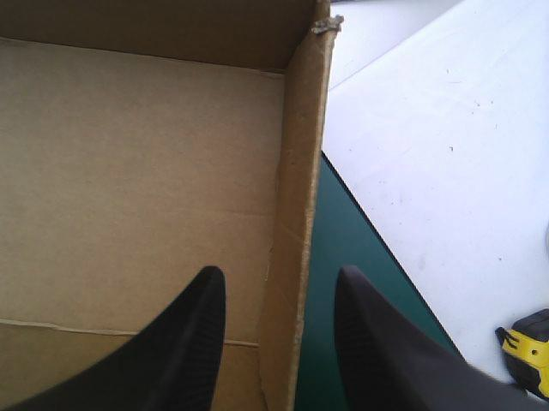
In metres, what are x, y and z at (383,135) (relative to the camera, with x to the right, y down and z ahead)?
(0.073, -0.033, 0.284)

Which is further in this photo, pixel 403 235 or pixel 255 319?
pixel 403 235

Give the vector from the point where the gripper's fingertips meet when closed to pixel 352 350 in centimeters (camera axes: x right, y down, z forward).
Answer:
(1.7, 0.7, -2.2)

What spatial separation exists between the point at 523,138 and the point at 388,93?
9.8cm

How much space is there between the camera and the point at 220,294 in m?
0.110

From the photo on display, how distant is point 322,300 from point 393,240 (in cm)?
6.2

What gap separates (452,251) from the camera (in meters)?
0.287

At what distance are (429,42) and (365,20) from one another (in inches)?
1.78

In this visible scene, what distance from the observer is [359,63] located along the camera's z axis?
282 millimetres

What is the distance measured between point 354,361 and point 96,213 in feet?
0.549

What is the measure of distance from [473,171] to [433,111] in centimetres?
4.9

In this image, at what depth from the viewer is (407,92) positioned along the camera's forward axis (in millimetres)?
285

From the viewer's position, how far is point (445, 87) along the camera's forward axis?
0.940 ft

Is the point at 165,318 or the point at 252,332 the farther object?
the point at 252,332

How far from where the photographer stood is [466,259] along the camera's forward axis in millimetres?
288

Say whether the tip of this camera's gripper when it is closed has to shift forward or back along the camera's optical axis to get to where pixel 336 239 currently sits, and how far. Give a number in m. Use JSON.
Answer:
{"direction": "forward", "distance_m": 0.155}

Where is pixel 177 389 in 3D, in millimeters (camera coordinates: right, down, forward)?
(-16, 33, 69)

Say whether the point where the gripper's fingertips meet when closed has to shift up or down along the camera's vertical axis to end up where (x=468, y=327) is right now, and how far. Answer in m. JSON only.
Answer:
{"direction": "down", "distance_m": 0.064}

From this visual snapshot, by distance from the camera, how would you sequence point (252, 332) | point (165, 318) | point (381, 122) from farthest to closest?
point (381, 122) > point (252, 332) > point (165, 318)

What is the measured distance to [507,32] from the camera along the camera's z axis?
0.949 ft

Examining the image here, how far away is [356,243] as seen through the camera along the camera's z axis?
0.912 ft

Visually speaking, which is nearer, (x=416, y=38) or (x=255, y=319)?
(x=255, y=319)

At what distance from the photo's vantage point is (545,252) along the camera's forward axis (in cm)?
29.2

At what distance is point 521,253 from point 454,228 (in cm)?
5.0

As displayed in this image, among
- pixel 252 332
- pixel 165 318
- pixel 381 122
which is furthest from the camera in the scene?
pixel 381 122

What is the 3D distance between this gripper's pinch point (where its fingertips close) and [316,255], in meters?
0.156

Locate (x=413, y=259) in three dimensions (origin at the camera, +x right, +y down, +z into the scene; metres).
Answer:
(0.094, 0.049, 0.285)
